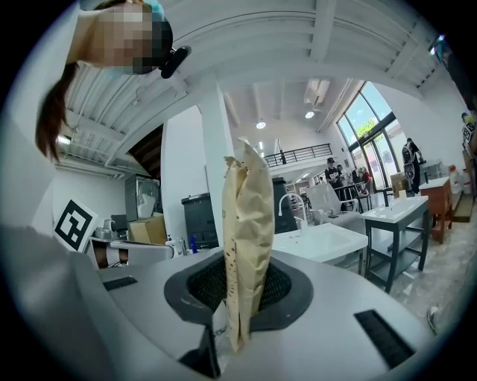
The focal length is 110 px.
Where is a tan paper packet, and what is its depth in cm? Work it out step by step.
Position in the image: (248, 222)
Endpoints: (223, 244), (272, 244)
Size in pixels = 272 - 223 = 49 px
Physical size ≈ 3.5 cm
Depth = focal length · physical size / size in pixels = 110 · 3.5 / 49 = 7.9 cm
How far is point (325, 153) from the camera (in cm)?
531.1
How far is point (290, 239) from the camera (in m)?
0.83
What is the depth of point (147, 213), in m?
1.72
